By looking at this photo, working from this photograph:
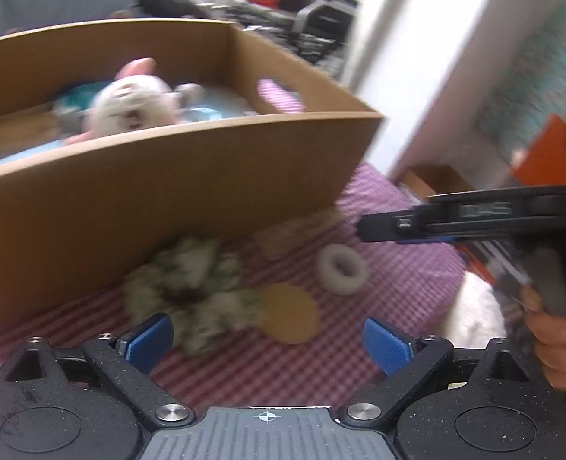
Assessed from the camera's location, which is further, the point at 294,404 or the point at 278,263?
the point at 278,263

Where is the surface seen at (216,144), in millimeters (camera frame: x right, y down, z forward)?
(-37, -48, 173)

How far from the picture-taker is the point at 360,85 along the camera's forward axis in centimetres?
106.8

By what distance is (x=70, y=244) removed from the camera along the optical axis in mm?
150

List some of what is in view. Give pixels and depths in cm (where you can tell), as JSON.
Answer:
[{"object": "plush toy", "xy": [134, 107], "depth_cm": 22.3}, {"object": "ring", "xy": [342, 270]}, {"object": "fluffy scrunchie", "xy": [199, 287], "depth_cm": 19.4}, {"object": "cardboard box", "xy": [147, 200], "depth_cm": 16.9}]

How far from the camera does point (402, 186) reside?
44.64 inches

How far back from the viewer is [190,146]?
161mm

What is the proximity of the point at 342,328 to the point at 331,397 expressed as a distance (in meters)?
0.059

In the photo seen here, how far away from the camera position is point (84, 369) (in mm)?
77

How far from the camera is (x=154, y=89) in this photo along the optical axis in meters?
0.233

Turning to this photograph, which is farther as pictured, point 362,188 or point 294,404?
point 362,188

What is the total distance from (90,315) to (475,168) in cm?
146.8

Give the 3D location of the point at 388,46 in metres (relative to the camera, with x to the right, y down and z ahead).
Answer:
(0.361, -0.619, 0.930)

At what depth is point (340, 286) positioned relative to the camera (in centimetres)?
26.6

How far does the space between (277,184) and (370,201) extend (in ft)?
0.553

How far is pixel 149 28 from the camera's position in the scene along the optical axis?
1.035ft

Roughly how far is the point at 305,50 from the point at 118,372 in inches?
52.81
